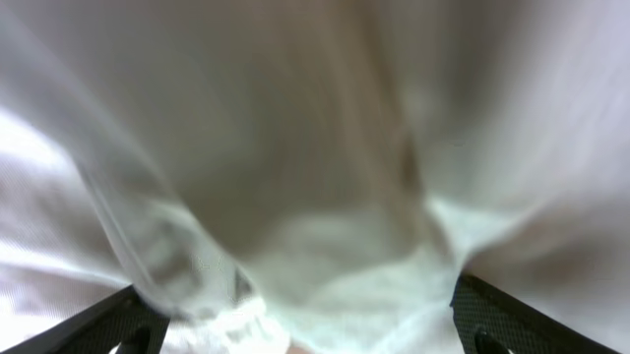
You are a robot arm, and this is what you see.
the spot at pixel <512, 115> depth estimate ... 6.8 cm
depth reading for the spot at pixel <49, 163> ... 8.5 cm
depth to the spot at pixel <218, 50> ... 6.6 cm
the spot at pixel <121, 193> camera depth ... 8.9 cm
camera depth of the spot at pixel <439, 45> ... 6.3 cm
lens-to-spot at pixel <297, 94> distance ... 7.0 cm
the spot at pixel <466, 287> depth ... 8.8 cm
